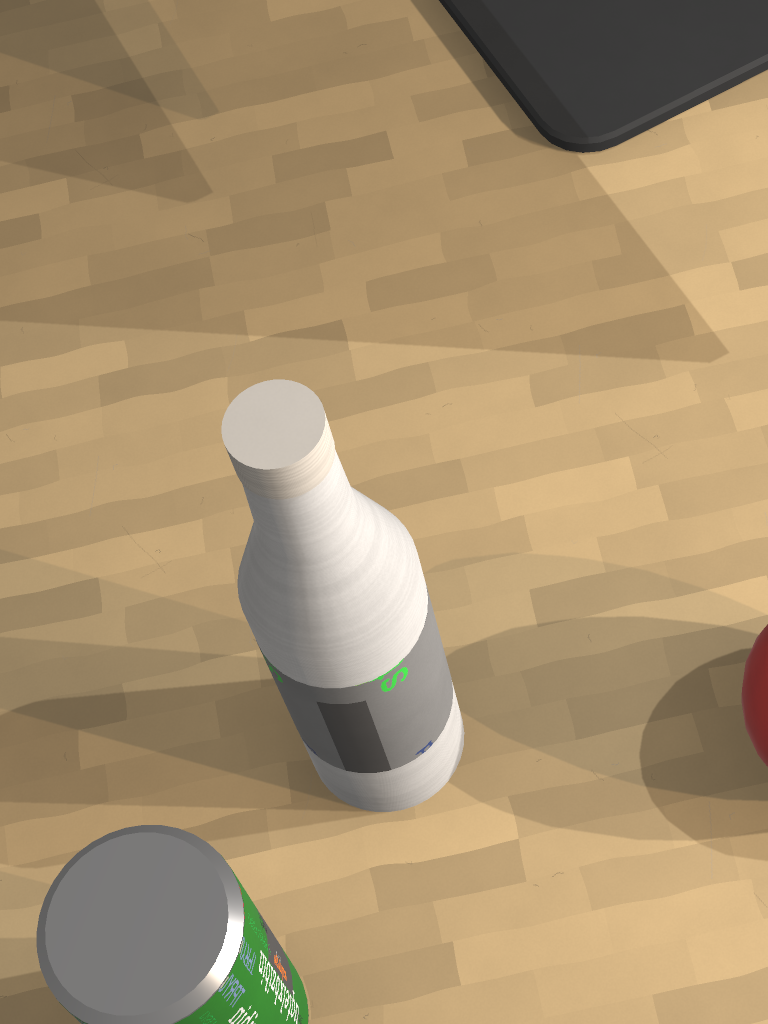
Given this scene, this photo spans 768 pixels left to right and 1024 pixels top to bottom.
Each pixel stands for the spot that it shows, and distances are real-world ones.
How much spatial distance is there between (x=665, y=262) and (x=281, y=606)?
12.34 inches

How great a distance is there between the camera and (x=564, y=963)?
689 millimetres

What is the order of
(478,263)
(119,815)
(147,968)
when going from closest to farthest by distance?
(147,968) < (119,815) < (478,263)

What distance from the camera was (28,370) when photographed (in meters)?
0.853

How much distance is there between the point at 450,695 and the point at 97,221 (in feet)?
1.053

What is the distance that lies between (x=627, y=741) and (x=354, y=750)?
0.379 feet

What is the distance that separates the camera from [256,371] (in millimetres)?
836

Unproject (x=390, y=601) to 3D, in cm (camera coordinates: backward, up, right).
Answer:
(-60.5, -2.8, 0.2)

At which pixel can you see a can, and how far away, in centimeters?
(162, 937), 58.7 centimeters

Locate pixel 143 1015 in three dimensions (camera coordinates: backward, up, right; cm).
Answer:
(-57.6, -15.1, -7.2)

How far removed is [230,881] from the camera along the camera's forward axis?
59.5cm

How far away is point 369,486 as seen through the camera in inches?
31.44

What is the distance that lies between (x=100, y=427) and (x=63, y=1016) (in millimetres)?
256

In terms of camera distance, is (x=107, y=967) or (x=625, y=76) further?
(x=625, y=76)

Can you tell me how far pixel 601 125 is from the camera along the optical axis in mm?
863

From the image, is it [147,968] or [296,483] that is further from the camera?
[147,968]

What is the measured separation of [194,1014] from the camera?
0.581m

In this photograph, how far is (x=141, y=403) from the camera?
32.91 inches
